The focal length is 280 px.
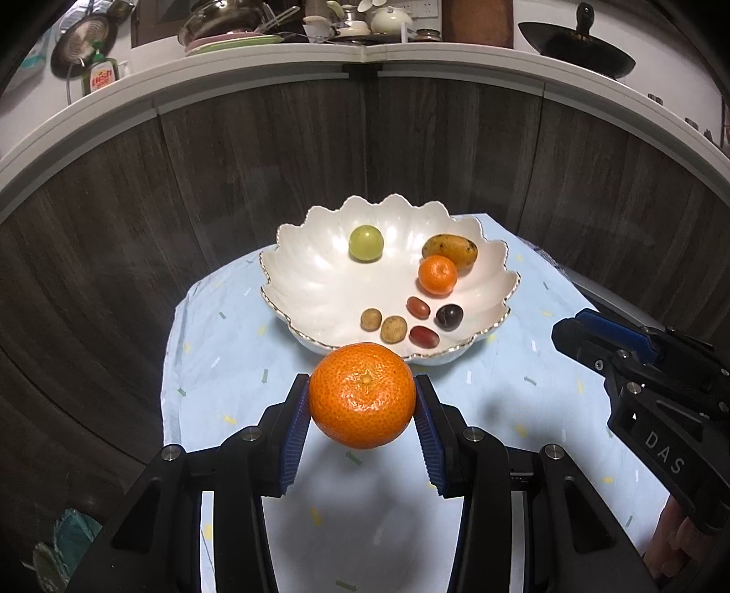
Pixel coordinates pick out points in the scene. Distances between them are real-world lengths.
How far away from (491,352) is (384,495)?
7.07 inches

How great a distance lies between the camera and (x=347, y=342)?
278 mm

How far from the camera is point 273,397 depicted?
245 mm

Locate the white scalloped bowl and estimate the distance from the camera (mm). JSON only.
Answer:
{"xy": [301, 278], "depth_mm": 336}

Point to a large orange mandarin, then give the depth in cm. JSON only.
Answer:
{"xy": [362, 395], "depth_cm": 9.5}

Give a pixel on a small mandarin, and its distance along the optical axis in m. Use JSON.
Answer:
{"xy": [437, 275], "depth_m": 0.307}

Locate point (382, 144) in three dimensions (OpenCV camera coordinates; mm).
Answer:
(46, -376, 557)

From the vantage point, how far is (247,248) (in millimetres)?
475

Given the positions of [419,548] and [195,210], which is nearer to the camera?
[419,548]

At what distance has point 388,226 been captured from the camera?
391mm

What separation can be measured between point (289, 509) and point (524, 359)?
0.269 meters

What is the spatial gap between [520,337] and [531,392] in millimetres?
71

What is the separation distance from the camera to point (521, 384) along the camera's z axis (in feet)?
0.798

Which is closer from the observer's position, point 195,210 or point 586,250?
point 195,210

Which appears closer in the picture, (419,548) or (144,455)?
(419,548)

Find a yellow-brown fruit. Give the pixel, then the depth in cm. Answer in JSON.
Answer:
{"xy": [450, 250], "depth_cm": 31.5}

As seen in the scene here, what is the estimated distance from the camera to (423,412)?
3.68 inches

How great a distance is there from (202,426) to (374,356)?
0.211 metres

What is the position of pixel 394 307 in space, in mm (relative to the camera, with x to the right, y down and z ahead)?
(38, -3, 318)

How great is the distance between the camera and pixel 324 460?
0.672ft

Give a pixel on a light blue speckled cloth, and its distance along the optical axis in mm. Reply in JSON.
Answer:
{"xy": [219, 347], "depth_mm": 285}

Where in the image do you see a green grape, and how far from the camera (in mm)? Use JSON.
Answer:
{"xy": [365, 243], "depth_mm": 353}

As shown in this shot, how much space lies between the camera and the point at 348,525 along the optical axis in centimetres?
16.6
